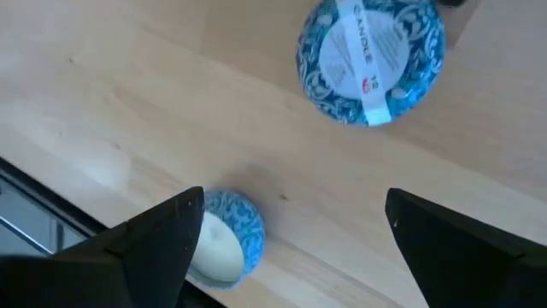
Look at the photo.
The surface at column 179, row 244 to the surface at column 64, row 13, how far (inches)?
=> 9
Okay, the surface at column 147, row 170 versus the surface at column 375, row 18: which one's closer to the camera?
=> surface at column 375, row 18
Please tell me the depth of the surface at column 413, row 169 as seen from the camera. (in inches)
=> 6
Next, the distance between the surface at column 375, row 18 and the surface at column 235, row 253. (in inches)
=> 6
